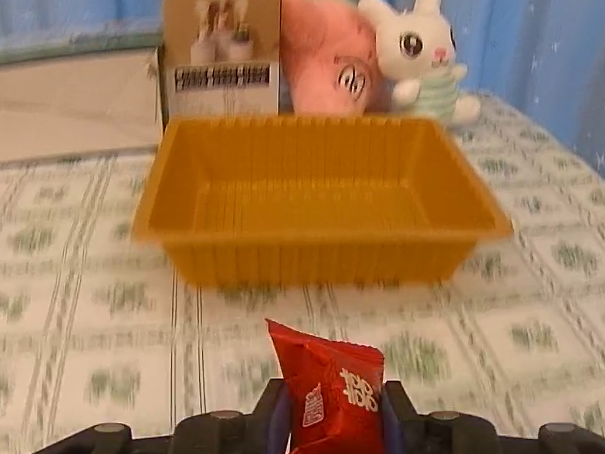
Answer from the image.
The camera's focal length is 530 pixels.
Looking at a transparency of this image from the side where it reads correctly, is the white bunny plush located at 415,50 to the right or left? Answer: right
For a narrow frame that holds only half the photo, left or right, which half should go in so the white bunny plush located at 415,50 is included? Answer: right
